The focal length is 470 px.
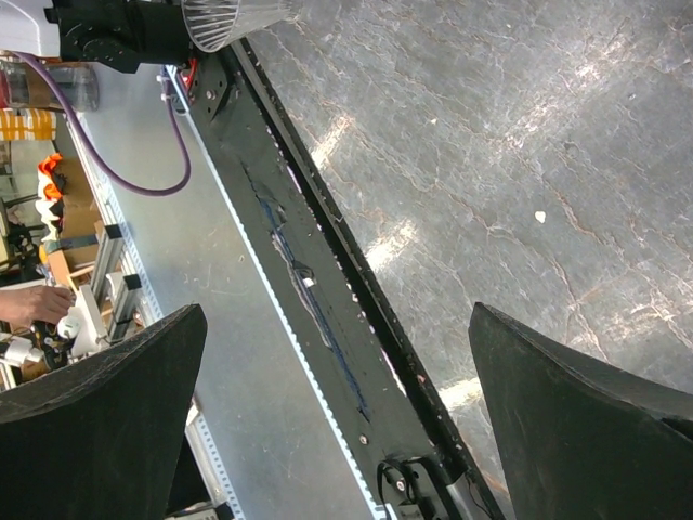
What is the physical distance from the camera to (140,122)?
69.7 centimetres

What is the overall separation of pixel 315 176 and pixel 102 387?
358 mm

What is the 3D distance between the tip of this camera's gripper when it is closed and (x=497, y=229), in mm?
189

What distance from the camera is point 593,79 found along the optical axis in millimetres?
245

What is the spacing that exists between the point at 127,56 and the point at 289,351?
0.350 meters

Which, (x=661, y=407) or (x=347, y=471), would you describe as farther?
(x=347, y=471)

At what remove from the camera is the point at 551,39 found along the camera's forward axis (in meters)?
0.256

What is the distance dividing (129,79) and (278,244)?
16.42 inches

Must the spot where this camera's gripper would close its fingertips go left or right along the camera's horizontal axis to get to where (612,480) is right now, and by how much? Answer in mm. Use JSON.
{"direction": "right", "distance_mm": 45}

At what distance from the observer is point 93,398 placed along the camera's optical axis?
0.271 feet

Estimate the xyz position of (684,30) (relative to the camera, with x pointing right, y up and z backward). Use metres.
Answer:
(0.155, 0.105, -0.214)

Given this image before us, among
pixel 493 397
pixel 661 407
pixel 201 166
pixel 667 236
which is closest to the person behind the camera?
pixel 661 407

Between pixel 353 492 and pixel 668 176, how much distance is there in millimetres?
409

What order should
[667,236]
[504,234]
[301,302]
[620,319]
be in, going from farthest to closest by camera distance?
[301,302], [504,234], [620,319], [667,236]

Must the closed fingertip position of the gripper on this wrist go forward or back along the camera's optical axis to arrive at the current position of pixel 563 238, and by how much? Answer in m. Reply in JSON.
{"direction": "forward", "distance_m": 0.125}

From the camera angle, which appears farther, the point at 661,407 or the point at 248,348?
the point at 248,348

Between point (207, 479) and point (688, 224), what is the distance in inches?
31.65

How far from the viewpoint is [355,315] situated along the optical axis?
0.427 metres

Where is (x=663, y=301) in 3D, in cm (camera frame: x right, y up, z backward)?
(16.5, -2.2, -24.3)

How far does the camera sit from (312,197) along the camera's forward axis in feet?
1.448

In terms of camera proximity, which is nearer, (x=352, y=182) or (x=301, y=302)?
(x=352, y=182)

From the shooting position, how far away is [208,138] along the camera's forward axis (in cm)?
55.0

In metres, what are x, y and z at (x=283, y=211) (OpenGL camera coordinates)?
(-0.064, 0.049, -0.474)

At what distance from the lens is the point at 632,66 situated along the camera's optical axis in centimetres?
23.1

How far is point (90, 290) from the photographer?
1043 millimetres

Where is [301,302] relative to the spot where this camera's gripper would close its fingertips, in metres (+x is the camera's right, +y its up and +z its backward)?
(-0.043, -0.026, -0.331)

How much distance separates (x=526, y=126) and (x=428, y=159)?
7.5cm
